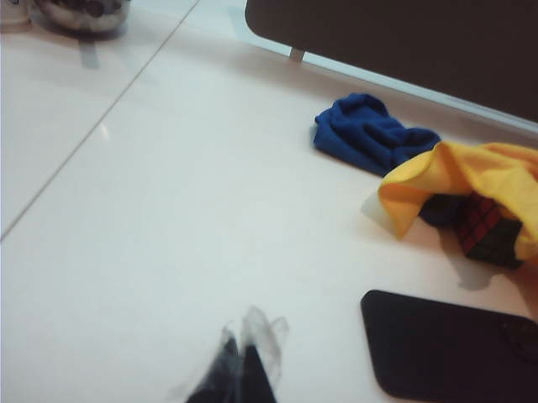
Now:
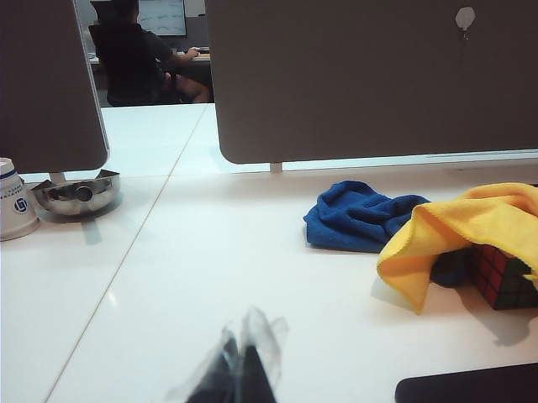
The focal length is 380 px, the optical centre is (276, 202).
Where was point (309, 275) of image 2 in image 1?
[307, 175]
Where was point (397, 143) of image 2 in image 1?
[427, 72]
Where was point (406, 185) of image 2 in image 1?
[418, 119]
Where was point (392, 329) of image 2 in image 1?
[372, 246]
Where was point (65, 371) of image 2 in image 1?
[50, 188]
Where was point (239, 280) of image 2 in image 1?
[238, 156]
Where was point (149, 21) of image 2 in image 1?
out of view
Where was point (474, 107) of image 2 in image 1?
[515, 63]
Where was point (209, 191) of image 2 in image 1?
[222, 55]
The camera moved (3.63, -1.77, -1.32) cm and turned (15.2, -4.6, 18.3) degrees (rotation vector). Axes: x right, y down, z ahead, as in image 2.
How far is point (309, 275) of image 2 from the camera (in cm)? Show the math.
Match in image 1: (307, 175)
Lens distortion: small
Corrected for the turn = (307, 175) rotated by (-15.2, 4.6, -18.3) degrees = (344, 262)
Parallax in x = 344 − 309 = 35 px
Pixels from centre = 344 − 276 = 68 px
Depth = (focal length × move right − pixels from centre × move ahead) / parallax = (380 × 3.63 − 68 × (-1.32)) / 35 = (1379.4 − (-89.76)) / 35 = 1469.16 / 35 = 42.0 cm
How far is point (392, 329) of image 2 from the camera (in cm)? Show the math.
Match in image 1: (372, 246)
Lens distortion: small
Corrected for the turn = (372, 246) rotated by (-15.2, 4.6, -18.3) degrees = (438, 313)
Parallax in x = 438 − 392 = 46 px
Pixels from centre = 438 − 276 = 162 px
Depth = (focal length × move right − pixels from centre × move ahead) / parallax = (380 × 3.63 − 162 × (-1.32)) / 46 = (1379.4 − (-213.84)) / 46 = 1593.24 / 46 = 34.6 cm
